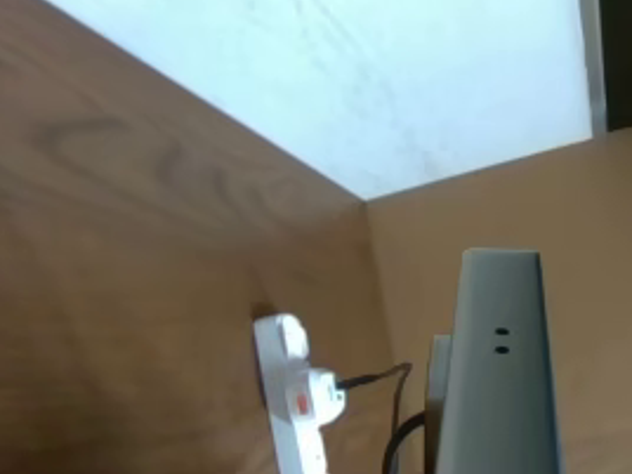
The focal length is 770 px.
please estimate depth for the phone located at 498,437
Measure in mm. 87 mm
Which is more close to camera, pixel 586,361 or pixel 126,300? pixel 126,300
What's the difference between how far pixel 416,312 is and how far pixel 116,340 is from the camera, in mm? 572 mm
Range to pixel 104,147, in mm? 600 mm
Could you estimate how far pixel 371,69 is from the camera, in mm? 762 mm
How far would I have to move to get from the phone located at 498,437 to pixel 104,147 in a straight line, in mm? 547 mm
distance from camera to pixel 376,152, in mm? 992 mm
